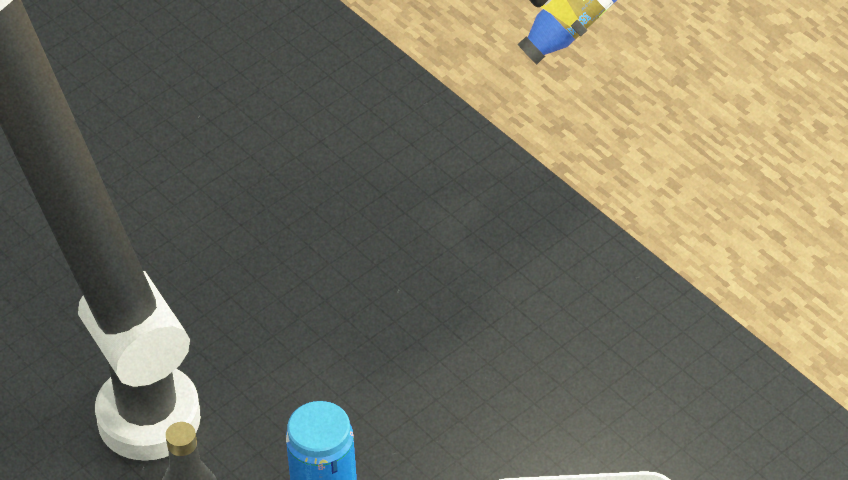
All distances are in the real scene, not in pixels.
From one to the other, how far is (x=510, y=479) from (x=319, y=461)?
0.219m

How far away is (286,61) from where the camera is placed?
347.4cm

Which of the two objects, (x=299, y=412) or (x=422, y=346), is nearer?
(x=299, y=412)

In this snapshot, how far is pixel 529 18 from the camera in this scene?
4700mm

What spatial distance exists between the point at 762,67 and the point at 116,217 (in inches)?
78.18

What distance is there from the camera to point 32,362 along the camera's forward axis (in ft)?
10.443

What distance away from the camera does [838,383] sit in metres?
4.197

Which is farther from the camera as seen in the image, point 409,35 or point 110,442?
point 409,35

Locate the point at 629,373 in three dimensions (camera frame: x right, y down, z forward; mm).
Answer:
(227, 148, 3151)

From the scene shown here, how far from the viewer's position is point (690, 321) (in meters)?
3.196

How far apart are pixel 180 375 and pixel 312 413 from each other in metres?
0.236

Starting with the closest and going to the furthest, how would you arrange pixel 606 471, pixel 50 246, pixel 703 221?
pixel 606 471
pixel 50 246
pixel 703 221

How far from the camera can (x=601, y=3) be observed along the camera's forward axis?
9.850 ft

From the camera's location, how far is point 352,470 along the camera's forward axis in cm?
297.3

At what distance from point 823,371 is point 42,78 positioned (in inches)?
73.70

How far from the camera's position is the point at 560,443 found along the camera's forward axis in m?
3.092

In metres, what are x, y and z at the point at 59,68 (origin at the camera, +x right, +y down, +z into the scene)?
(-0.445, -0.209, 3.476)

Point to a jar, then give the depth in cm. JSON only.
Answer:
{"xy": [320, 443], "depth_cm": 291.9}
